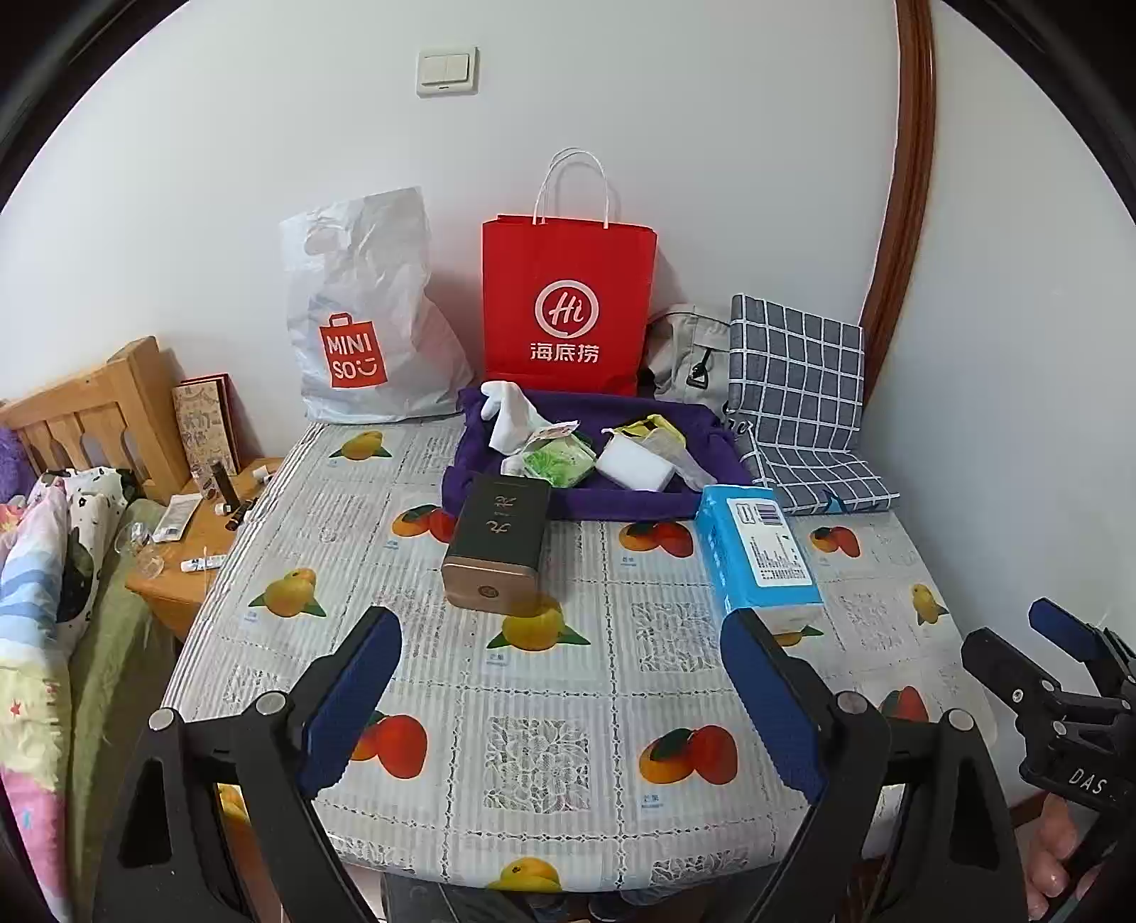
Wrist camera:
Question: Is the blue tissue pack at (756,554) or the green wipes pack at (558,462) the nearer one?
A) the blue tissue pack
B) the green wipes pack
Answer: A) the blue tissue pack

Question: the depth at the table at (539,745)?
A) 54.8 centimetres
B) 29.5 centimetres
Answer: B) 29.5 centimetres

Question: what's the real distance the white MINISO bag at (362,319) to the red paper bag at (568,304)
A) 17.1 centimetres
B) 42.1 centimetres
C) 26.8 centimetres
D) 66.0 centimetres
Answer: C) 26.8 centimetres

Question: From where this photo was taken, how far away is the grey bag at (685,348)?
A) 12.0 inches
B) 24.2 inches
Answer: B) 24.2 inches

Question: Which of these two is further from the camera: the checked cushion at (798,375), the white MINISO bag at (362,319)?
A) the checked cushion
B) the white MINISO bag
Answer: A) the checked cushion

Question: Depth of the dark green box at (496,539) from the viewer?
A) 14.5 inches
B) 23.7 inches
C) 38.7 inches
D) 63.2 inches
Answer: A) 14.5 inches

